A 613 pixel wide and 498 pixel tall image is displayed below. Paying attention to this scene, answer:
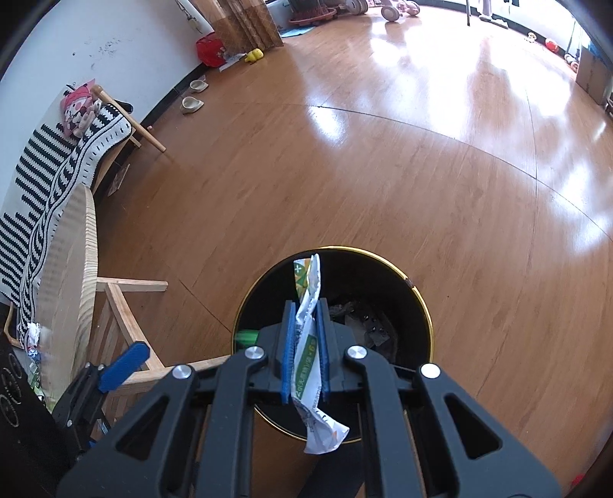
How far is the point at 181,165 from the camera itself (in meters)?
0.959

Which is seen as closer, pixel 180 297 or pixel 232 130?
pixel 180 297

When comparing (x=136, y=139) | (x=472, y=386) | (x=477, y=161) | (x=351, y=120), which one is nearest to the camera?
(x=472, y=386)

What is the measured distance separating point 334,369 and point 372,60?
4.144 feet

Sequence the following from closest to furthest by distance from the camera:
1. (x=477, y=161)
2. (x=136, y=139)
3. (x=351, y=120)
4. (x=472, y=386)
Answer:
(x=472, y=386)
(x=477, y=161)
(x=351, y=120)
(x=136, y=139)

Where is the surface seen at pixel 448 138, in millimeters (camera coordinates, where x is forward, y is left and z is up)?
(565, -433, 344)

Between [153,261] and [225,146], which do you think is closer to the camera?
[153,261]

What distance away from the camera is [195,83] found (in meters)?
1.334

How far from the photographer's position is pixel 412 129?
615 mm

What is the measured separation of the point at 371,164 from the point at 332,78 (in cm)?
57.9

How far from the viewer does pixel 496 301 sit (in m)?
0.391

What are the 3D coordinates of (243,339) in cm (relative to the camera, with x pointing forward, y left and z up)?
(29.1, 8.5, -11.9)

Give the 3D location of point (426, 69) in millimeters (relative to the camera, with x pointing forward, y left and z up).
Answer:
(709, -535, 815)

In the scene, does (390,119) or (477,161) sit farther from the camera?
(390,119)

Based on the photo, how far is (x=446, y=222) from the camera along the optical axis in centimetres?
49.3

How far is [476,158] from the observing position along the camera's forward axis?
515mm

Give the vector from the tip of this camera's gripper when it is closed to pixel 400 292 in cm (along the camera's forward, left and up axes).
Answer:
(14.4, -11.5, -1.5)

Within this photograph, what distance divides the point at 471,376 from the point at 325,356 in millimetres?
496

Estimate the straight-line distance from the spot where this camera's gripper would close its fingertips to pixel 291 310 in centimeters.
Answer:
2.1

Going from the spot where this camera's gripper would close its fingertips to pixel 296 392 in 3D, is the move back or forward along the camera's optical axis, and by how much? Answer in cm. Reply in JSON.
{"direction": "back", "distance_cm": 3.3}

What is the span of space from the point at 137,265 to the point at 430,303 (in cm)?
107.4

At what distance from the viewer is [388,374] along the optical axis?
0.066 metres

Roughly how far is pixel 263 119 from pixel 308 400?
1.002m

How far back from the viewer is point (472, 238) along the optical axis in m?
0.458

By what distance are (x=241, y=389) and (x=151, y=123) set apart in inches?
88.23

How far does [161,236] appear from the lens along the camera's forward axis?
816 millimetres

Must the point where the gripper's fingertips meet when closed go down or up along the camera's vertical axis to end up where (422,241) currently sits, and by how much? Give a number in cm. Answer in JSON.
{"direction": "up", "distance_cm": 5.8}
